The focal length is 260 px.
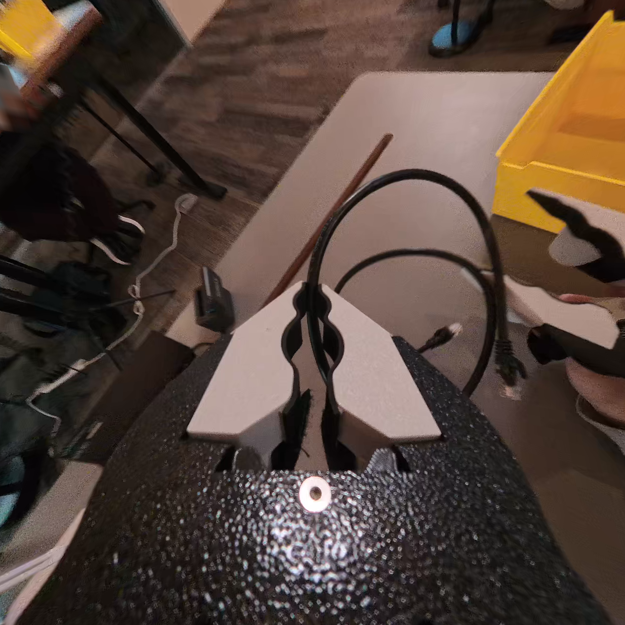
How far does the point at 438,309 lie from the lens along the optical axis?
1.148ft

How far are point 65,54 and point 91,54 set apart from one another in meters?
0.099

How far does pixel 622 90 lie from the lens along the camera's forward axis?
0.321 metres

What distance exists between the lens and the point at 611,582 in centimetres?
22.2

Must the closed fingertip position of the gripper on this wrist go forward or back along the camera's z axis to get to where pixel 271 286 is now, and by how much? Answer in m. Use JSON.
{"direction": "forward", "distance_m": 0.317}

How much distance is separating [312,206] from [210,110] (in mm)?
2425

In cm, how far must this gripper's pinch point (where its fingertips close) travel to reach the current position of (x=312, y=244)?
33.5

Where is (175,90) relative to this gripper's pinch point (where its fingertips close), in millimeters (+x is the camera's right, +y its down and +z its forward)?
(-1377, -2223, 2485)

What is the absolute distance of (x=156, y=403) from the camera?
71mm

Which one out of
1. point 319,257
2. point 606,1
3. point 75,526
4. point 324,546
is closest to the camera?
point 324,546

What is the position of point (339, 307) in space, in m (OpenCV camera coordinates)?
(0.012, -0.002, 0.112)

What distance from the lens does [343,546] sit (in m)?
0.043

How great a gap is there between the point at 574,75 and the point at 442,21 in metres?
1.904

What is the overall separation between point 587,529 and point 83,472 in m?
0.712

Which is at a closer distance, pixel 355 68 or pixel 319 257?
pixel 319 257

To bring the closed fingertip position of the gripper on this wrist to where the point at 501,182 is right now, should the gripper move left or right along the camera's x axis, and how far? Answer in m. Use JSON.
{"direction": "right", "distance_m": 0.224}

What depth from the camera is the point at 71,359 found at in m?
1.656

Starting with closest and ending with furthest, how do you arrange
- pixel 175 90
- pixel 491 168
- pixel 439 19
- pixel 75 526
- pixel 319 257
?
pixel 319 257, pixel 491 168, pixel 75 526, pixel 439 19, pixel 175 90

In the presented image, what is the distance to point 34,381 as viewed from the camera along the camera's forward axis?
1.726 meters

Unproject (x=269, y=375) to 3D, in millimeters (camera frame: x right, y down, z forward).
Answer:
(-13, 19, 79)

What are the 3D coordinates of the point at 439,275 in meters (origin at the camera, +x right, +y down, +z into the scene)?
(0.177, -0.052, 0.366)

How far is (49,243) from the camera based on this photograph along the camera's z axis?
245.5 cm

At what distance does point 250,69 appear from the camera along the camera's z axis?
7.218 ft

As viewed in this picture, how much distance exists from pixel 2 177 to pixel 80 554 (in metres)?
1.548

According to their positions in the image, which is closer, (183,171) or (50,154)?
(50,154)

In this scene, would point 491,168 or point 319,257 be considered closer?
point 319,257

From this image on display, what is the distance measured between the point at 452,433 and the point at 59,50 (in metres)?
1.570
